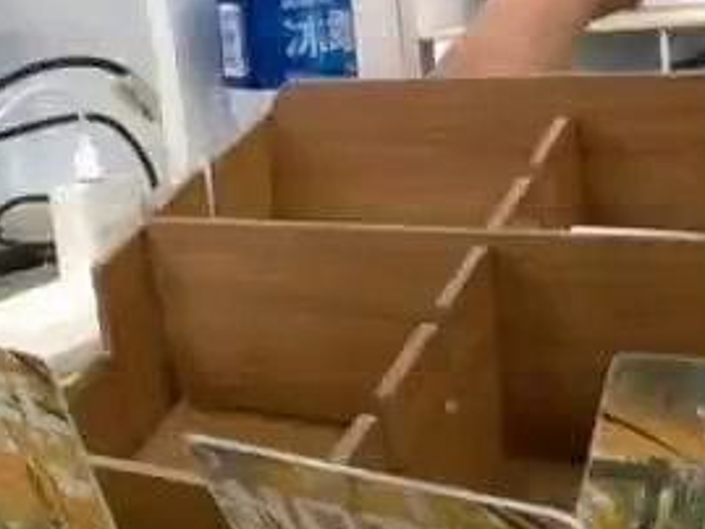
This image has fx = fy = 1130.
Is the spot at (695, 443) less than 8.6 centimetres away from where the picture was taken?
no

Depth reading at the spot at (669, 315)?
~21.1 centimetres

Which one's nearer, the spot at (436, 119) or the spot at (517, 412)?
the spot at (517, 412)

